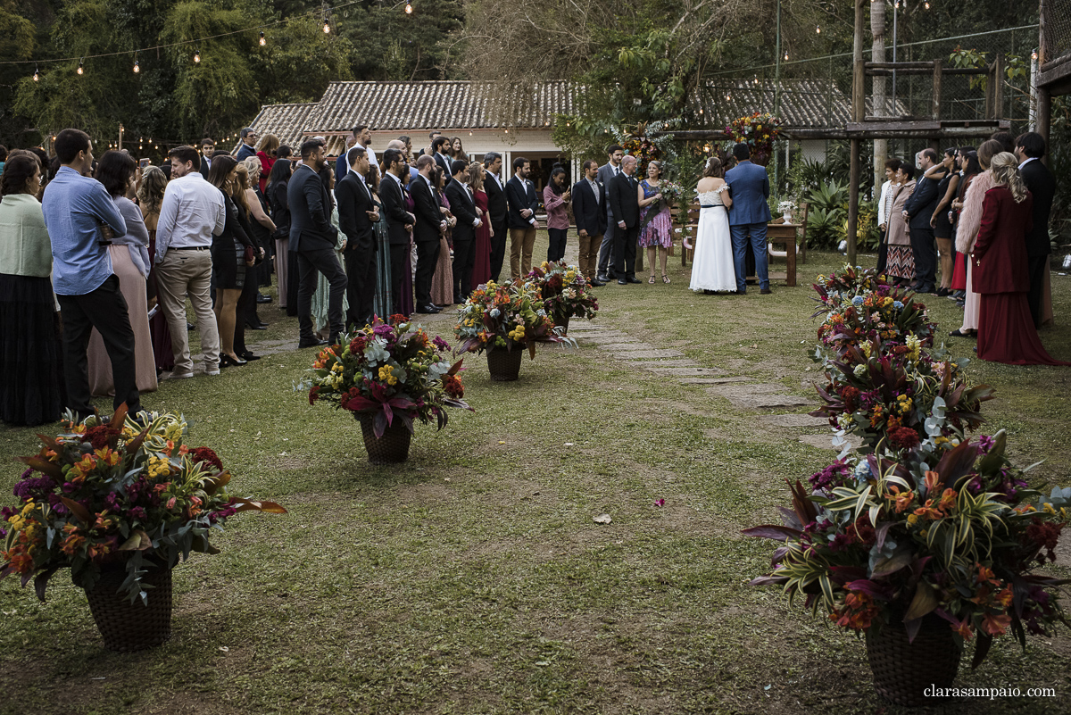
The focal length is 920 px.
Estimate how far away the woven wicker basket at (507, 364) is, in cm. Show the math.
Edges: (487, 363), (520, 363)
Actual span ~ 27.7 cm
Span in pixels = 520 - 487 = 33 px
Distance = focal length * actual span / span in pixels = 920 * 27.7 / 33 = 772.2 cm
